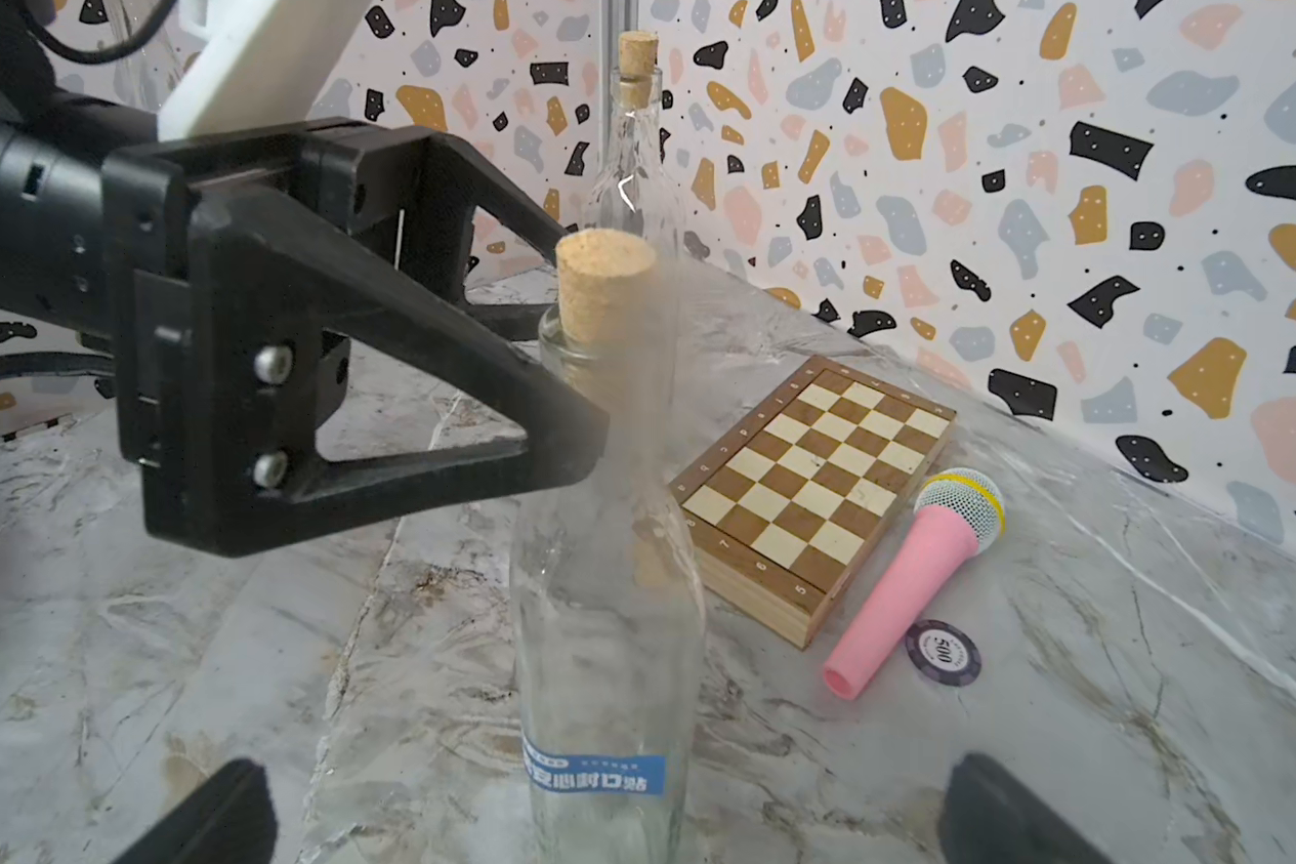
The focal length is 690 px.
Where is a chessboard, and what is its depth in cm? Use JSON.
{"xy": [791, 496], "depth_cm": 45.0}
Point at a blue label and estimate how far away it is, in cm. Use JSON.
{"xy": [566, 774], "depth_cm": 21.1}
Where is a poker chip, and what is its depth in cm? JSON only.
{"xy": [942, 650], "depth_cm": 39.2}
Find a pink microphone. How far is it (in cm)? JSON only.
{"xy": [962, 518], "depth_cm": 42.0}
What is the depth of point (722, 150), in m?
0.786
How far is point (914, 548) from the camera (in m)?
0.414
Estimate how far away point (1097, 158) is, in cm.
50.8
